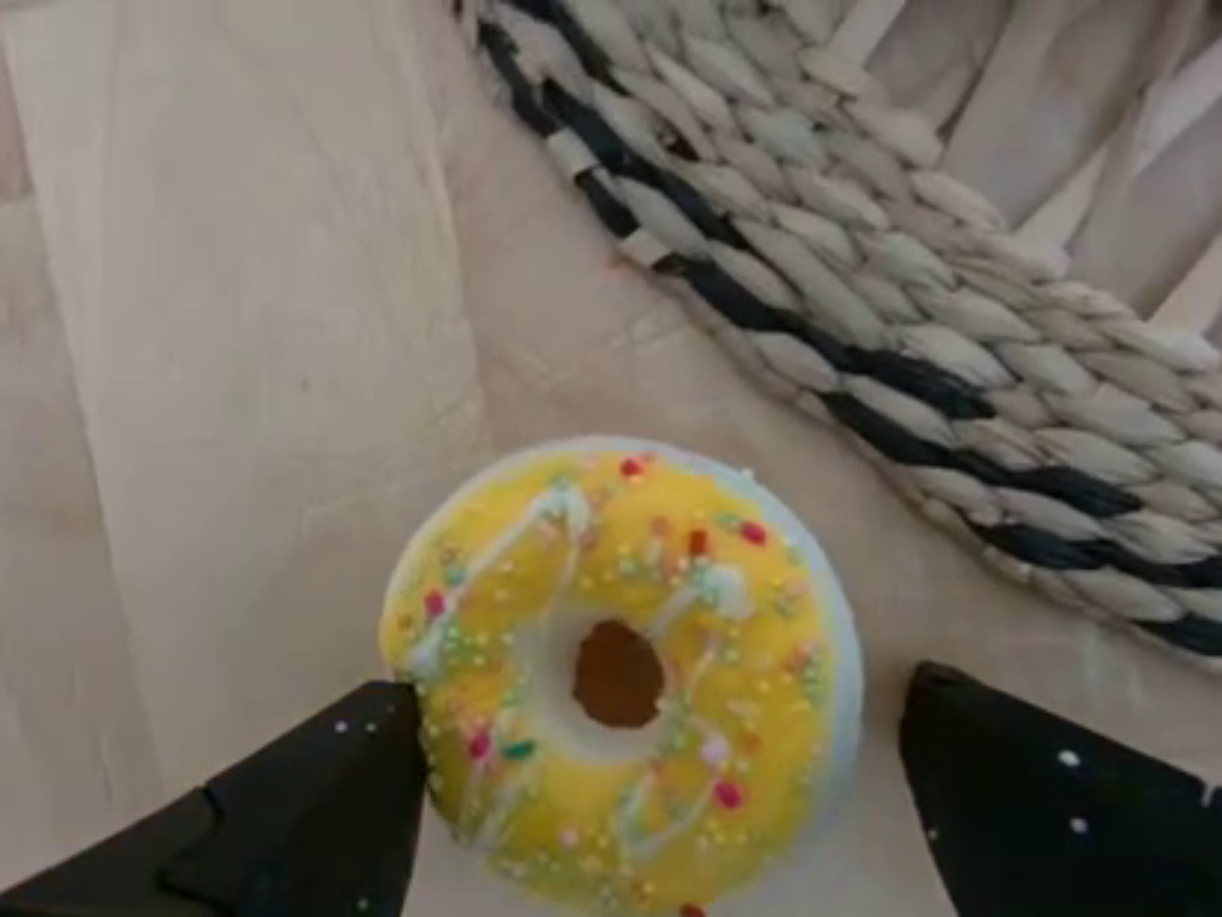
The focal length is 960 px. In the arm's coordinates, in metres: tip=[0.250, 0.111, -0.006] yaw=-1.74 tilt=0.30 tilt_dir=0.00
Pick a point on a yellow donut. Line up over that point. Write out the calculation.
Yellow donut: at (618, 681)
Going straight down, the gripper lands at: (671, 703)
Gap right in the picture: about -0.006 m
Gap up in the picture: about 0.005 m
Picture right, in the arm's axes = (cos(yaw), sin(yaw)) = (cos(-1.74), sin(-1.74)) = (-0.168, -0.986)
Picture up, in the arm's axes = (-sin(yaw), cos(yaw)) = (0.986, -0.168)
Move = gap right * picture right + gap up * picture up = -0.006 * (-0.168, -0.986) + 0.005 * (0.986, -0.168) = (0.006, 0.005) m
Target = tip + move = (0.250, 0.111) + (0.006, 0.005) = (0.256, 0.116) m
Length of the move = sqrt(0.006^2 + 0.005^2) = 0.008 m
Lined up to begin with (within 0.02 m)? 0.008 < 0.02, so yes
